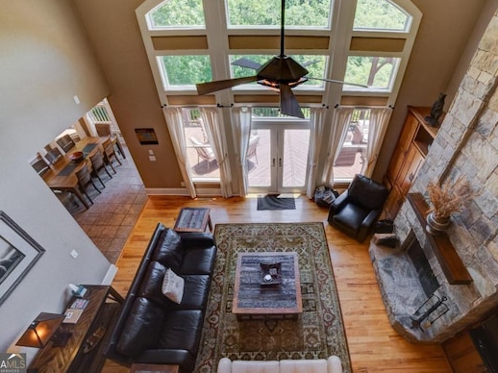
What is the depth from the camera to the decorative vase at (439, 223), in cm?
322.8
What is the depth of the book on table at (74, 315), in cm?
340.3
